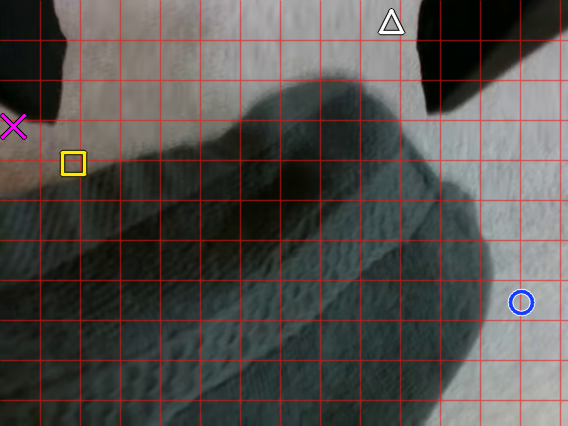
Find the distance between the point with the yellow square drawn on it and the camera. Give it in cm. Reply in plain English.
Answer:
I'd say 22.1 centimetres.
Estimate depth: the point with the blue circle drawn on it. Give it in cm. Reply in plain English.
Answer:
The camera is 31.7 centimetres from the point with the blue circle drawn on it.
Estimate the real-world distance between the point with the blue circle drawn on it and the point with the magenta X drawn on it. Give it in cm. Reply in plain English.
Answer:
Looks like 28.1 centimetres.
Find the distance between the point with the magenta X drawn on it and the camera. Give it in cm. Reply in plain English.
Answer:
Its depth is about 21.3 centimetres.
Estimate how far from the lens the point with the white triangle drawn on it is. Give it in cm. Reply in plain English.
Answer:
About 28.1 centimetres from the camera.
